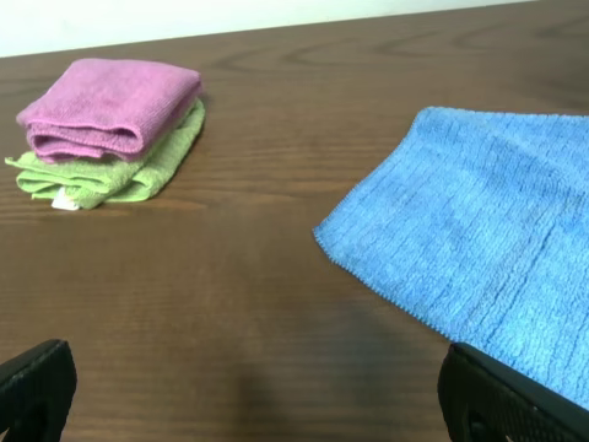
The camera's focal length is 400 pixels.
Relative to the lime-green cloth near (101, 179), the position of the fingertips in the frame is lower.
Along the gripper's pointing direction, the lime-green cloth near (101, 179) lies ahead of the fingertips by 8.6 inches.
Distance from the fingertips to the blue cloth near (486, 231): 9.7 inches.
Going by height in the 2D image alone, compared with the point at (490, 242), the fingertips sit lower.
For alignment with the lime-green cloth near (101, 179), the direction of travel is left.
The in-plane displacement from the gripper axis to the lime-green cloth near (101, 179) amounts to 4.6 inches to the left and 1.3 inches down.
